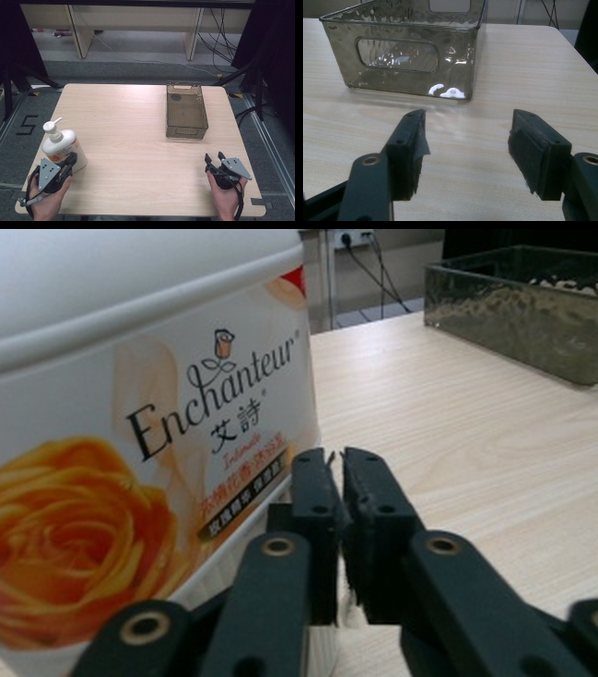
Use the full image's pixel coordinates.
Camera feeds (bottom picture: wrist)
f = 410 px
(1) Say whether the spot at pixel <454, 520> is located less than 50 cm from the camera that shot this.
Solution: Yes
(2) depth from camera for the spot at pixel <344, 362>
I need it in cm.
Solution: 45.8
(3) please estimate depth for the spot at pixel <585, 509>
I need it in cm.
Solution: 23.6
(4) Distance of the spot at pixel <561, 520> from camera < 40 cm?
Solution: Yes
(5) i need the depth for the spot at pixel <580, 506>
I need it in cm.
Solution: 23.8
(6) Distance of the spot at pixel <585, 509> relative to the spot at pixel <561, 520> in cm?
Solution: 2.0
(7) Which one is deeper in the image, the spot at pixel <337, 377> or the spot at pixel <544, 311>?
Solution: spot at pixel <337, 377>
